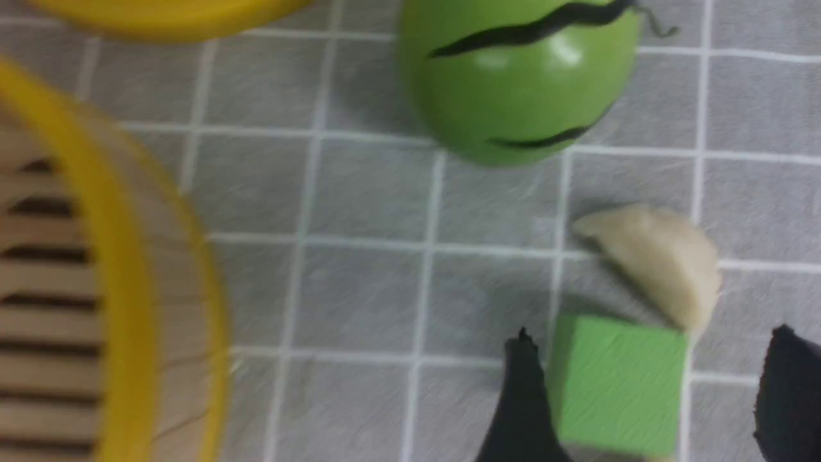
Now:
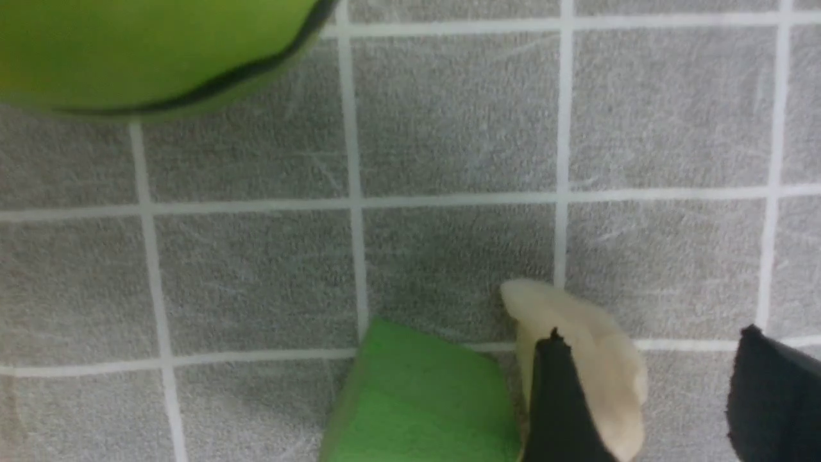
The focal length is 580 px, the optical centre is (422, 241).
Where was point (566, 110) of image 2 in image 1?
[695, 207]
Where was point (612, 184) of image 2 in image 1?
[725, 253]
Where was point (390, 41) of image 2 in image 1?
[594, 162]
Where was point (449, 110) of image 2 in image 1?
[626, 201]
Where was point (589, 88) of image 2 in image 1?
[708, 197]
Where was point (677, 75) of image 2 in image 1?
[759, 194]
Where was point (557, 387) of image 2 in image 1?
on the gripper
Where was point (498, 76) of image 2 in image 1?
[655, 186]
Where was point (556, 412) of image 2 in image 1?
on the gripper
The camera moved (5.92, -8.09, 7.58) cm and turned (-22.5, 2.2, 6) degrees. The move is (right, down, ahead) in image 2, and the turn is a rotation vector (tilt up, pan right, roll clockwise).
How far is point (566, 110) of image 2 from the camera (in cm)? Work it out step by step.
Same point in image 1: (695, 207)
Lens distortion: small
Without the rotation = (695, 207) rotated by (22.5, -2.2, -6) degrees = (680, -69)
Shift in y = -69 − 110 = -179 px
Pixels from centre = -69 − 241 = -310 px
Depth = (focal length × move down − pixels from centre × move ahead) / shift = (580 × (-8.09) − (-310) × 7.58) / (-179) = (-4692.2 − (-2349.8)) / (-179) = -2342.4 / (-179) = 13.1 cm
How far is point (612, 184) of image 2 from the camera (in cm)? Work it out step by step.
Same point in image 1: (725, 253)
Lens distortion: small
Without the rotation = (725, 253) rotated by (22.5, -2.2, -6) degrees = (708, -17)
Shift in y = -17 − 184 = -201 px
Pixels from centre = -17 − 241 = -258 px
Depth = (focal length × move down − pixels from centre × move ahead) / shift = (580 × (-8.09) − (-258) × 7.58) / (-201) = (-4692.2 − (-1955.64)) / (-201) = -2736.56 / (-201) = 13.6 cm
